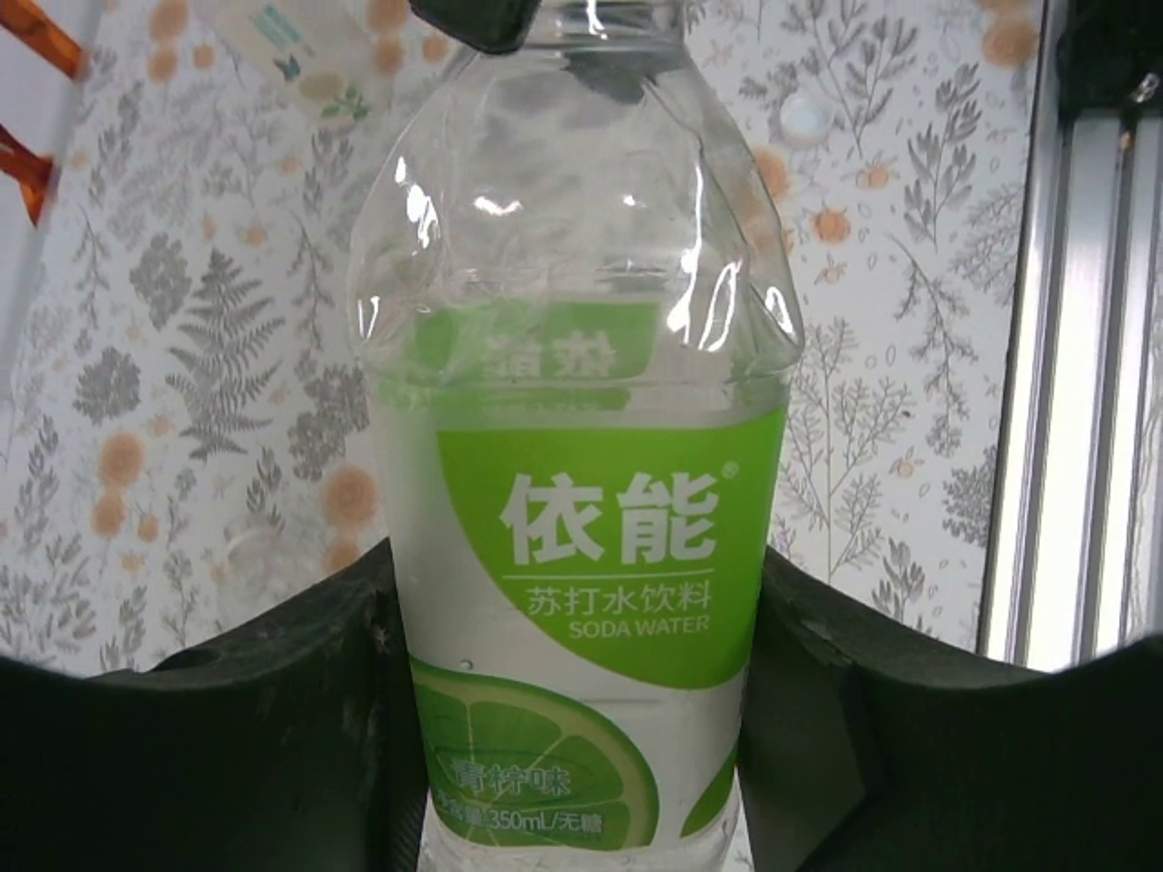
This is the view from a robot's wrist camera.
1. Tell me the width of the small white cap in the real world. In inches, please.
about 1.2 inches
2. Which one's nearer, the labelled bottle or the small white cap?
the labelled bottle
